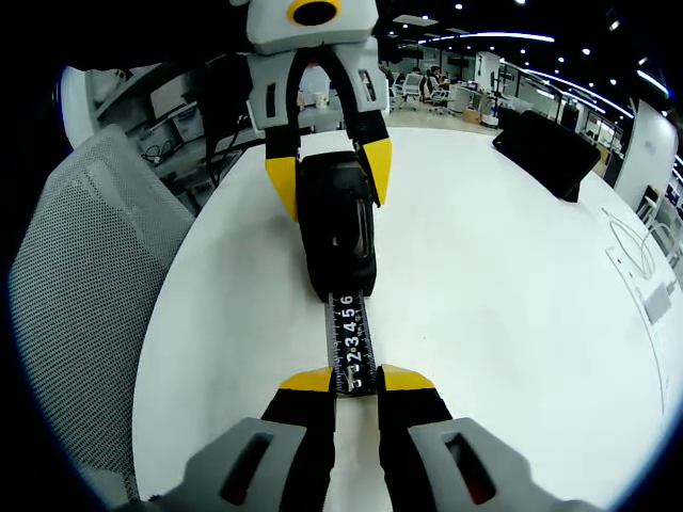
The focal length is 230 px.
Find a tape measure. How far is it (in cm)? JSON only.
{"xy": [347, 319], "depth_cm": 13.6}
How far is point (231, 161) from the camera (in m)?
1.21
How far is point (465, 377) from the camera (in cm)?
11.5
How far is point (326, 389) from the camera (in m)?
0.08
